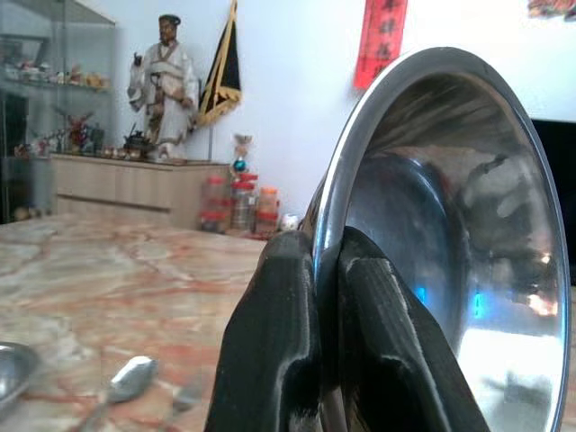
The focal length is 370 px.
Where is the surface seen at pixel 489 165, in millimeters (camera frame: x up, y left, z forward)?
(25, -93, 170)

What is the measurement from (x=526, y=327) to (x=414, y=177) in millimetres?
95

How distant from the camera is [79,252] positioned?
76.6 cm

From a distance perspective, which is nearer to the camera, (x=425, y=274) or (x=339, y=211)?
(x=339, y=211)

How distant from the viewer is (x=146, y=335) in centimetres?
46.5

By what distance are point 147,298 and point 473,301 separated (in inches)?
20.01

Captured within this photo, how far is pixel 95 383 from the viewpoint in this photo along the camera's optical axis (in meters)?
0.366

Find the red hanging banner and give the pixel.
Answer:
[381, 40]

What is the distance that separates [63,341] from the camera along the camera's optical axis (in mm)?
433

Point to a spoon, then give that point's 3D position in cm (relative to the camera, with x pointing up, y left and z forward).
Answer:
(127,380), at (-15.8, 16.0, 35.6)

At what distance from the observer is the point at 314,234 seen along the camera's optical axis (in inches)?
3.20

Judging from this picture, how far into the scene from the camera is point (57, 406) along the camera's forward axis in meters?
0.332

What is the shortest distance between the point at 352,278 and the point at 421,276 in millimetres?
115

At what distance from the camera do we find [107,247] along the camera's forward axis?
2.677 feet

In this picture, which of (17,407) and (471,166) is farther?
(17,407)

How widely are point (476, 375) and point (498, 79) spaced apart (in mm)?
136

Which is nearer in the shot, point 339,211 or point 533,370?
point 339,211

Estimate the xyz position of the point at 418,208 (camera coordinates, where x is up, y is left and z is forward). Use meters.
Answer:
(0.005, -0.059, 0.168)

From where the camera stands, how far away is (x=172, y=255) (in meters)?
0.802
